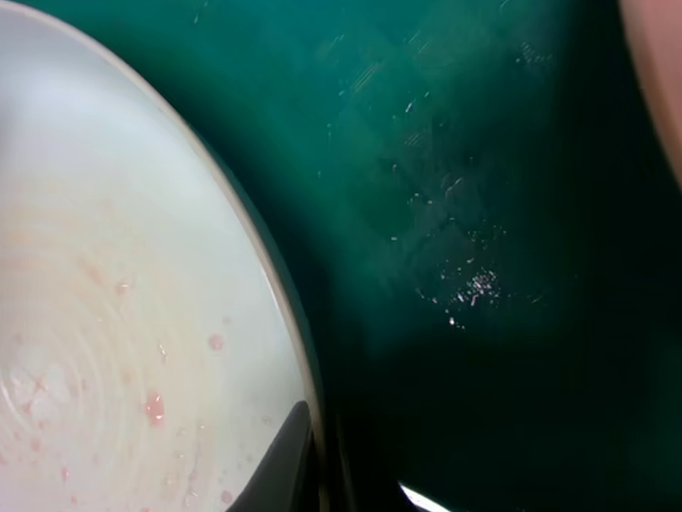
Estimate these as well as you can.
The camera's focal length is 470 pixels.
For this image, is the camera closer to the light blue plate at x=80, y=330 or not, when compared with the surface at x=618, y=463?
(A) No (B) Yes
A
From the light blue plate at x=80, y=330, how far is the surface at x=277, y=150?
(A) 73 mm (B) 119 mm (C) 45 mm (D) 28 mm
A
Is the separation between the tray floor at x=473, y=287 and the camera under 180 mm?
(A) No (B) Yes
B
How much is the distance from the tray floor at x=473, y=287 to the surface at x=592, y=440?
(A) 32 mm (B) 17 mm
A
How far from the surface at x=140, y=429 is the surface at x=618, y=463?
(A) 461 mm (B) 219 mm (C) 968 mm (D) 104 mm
D
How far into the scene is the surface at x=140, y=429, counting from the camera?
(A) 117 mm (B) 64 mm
A
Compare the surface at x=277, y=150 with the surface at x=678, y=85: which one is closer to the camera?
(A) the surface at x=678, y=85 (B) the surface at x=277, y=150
A
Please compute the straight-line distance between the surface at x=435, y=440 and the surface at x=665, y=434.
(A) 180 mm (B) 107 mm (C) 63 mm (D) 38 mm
D
